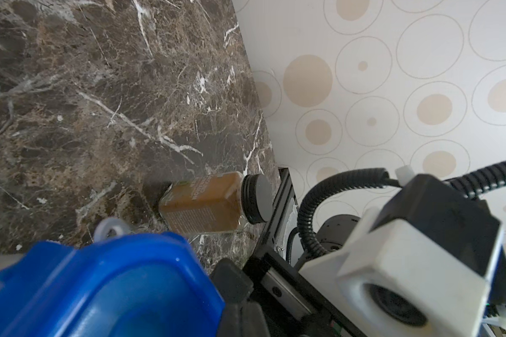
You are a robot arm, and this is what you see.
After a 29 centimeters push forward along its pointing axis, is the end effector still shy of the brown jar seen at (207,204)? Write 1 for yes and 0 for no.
0
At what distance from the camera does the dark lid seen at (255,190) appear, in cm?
24.6 centimeters.
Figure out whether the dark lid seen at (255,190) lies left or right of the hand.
Right.
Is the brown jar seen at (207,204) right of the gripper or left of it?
Left.
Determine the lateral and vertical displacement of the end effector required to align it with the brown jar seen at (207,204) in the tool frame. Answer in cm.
Left by 2.9 centimeters / down by 6.5 centimeters.
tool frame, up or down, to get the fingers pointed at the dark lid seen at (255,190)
Down.
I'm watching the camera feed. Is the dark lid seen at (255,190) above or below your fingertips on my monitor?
Above.
